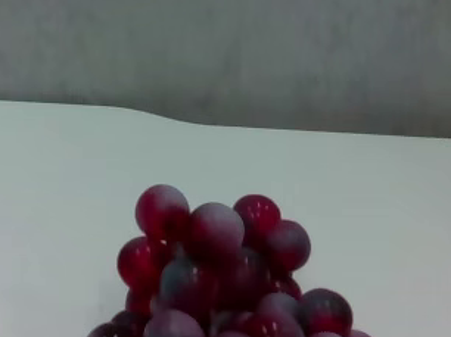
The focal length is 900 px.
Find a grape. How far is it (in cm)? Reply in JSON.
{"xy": [162, 205], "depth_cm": 29.2}
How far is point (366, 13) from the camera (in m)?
0.566
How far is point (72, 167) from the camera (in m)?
0.482
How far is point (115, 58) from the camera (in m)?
0.569
